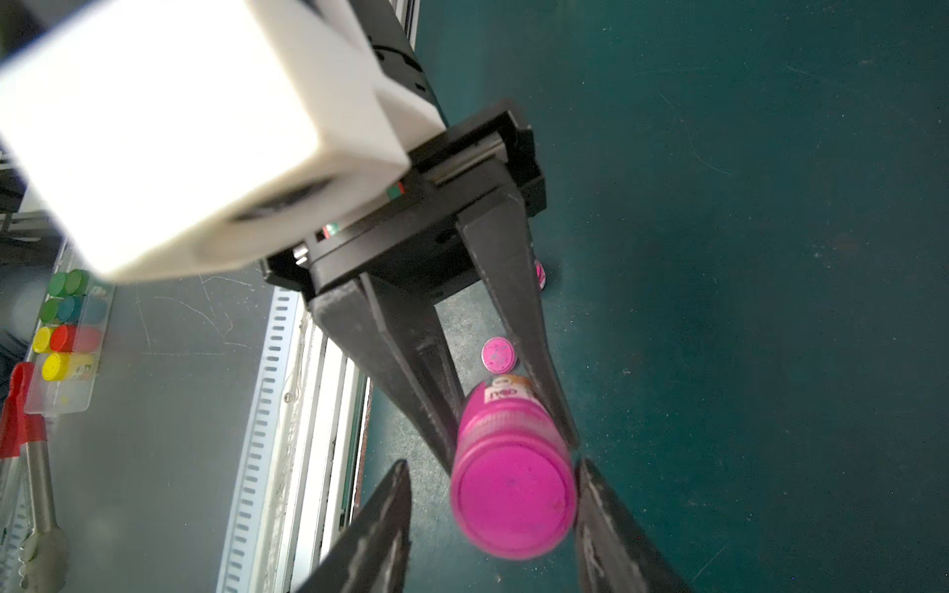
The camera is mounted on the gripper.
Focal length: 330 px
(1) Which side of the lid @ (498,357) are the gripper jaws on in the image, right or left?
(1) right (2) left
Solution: 2
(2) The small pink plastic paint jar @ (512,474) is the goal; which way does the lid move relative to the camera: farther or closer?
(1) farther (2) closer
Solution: 2
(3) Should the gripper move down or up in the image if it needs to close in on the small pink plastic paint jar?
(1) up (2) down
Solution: 1
